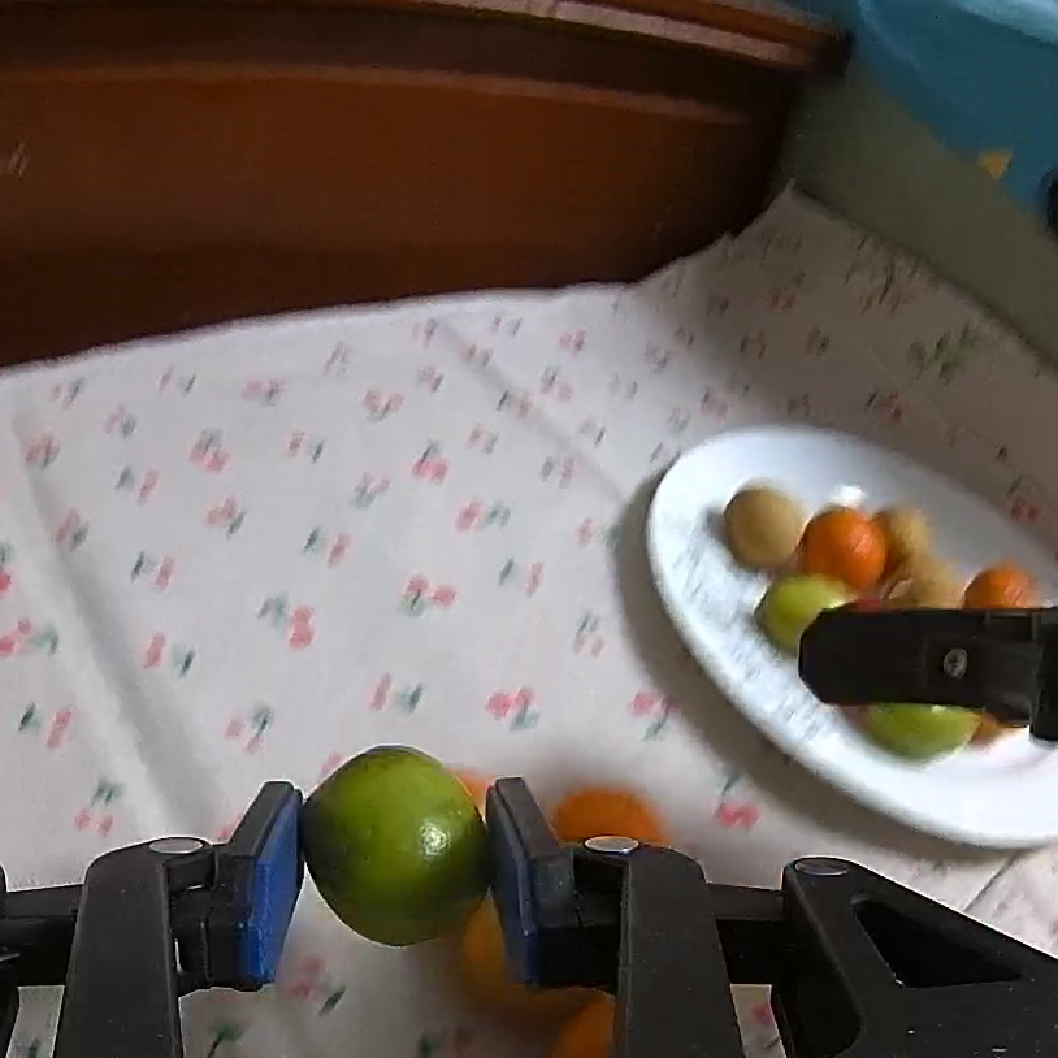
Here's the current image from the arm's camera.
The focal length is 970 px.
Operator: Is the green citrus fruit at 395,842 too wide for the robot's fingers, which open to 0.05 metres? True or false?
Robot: False.
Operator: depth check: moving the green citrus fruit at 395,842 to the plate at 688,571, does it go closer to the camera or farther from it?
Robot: Farther.
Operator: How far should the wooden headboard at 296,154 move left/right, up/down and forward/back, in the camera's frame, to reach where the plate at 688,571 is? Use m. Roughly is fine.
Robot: Right 0.14 metres, down 0.17 metres, back 0.08 metres.
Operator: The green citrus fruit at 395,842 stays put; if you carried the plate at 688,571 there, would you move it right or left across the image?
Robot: Left.
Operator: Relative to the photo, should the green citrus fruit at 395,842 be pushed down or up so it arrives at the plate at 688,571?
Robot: Up.
